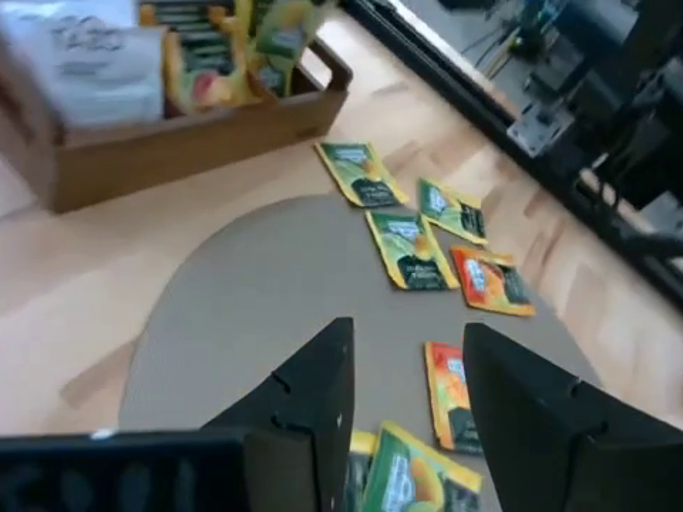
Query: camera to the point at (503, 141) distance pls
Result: 590 millimeters
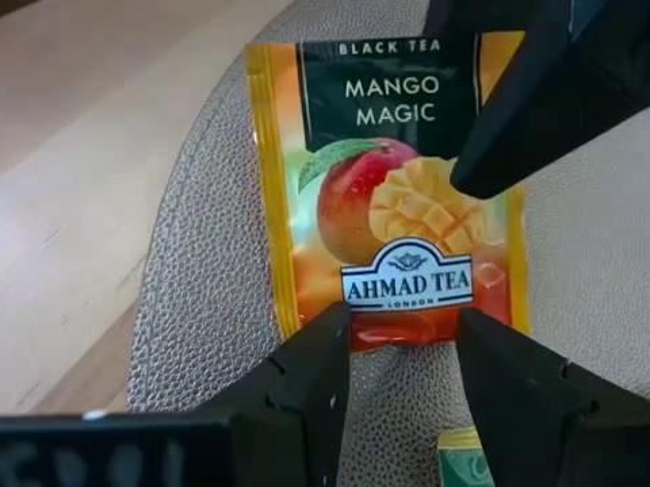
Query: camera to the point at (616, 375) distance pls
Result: 117 millimeters
